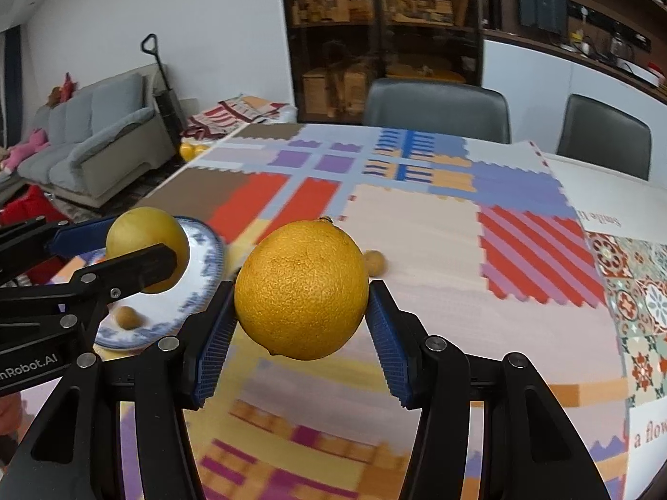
Tell me how wide the yellow citrus fruit seen at (301, 293) is.
Answer: 4.7 cm.
distance from the plate seen at (165, 311) to the small brown speckled fruit seen at (375, 261)?
Answer: 23.1 cm.
Need the farther of the small brown speckled fruit seen at (375, 261) and the yellow citrus fruit seen at (301, 293) from the camera.
Answer: The small brown speckled fruit.
